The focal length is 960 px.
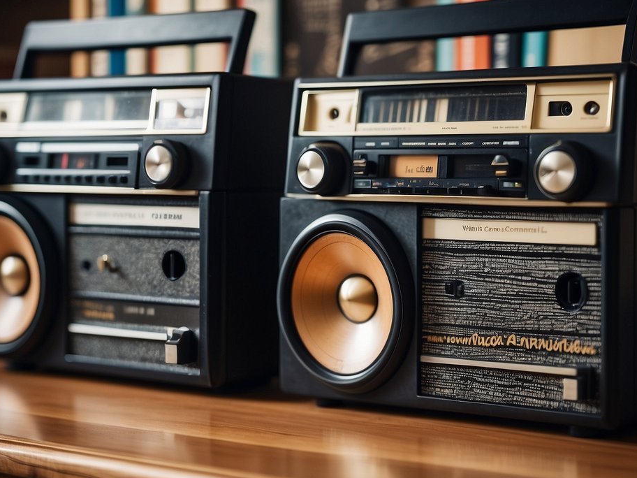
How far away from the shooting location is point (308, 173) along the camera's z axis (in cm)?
95

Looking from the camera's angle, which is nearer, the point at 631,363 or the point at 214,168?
the point at 631,363

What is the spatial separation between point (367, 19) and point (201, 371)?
1.36ft

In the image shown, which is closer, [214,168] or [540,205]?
[540,205]

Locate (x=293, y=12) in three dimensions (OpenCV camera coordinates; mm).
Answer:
(-34, -307, 1307)

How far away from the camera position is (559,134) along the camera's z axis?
0.84m

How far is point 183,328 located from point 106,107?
0.26 meters

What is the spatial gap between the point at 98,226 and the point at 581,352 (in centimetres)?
55

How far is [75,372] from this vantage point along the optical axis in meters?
1.14

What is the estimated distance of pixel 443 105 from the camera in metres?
0.91

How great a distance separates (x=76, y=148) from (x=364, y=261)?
0.37 metres

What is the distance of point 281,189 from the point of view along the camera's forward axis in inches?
43.0

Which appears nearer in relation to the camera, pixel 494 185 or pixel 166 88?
pixel 494 185

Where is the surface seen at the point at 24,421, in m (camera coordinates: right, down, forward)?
(-0.28, 0.18, 0.94)

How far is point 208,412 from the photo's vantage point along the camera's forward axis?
3.20 feet

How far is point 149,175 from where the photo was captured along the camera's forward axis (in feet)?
3.34

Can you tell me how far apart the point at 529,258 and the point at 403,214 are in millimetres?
129

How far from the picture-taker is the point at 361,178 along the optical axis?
94 cm

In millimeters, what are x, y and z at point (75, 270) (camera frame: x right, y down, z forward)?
(-279, 36, 1108)

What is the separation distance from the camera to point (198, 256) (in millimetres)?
1018

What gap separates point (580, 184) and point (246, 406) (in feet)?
1.36
